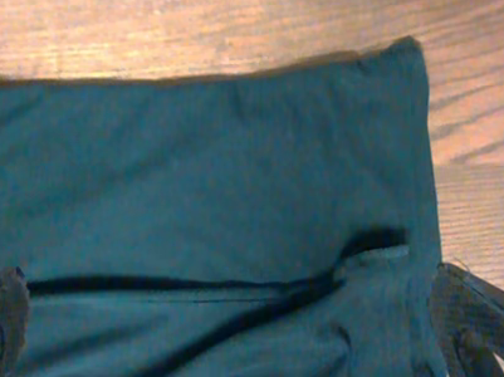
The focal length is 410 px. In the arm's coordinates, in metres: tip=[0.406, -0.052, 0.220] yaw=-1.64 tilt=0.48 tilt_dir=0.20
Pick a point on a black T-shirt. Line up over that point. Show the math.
Black T-shirt: pixel (205, 207)
Where the gripper would land: (266, 202)
Error right in the picture ≈ -0.049 m
Error up in the picture ≈ -0.006 m
Picture right, in the arm's axes = (cos(yaw), sin(yaw)) = (cos(-1.64), sin(-1.64)) = (-0.069, -0.998)
Picture up, in the arm's axes = (-sin(yaw), cos(yaw)) = (0.998, -0.069)
Move = error right * picture right + error up * picture up = -0.049 * (-0.069, -0.998) + (-0.006) * (0.998, -0.069) = (-0.003, 0.049) m
New position = tip + move = (0.406, -0.052) + (-0.003, 0.049) = (0.403, -0.003) m
Distance to move = sqrt((-0.003)^2 + 0.049^2) = 0.049 m
Already lined up (within 0.02 m)? 0.049 >= 0.02, so no
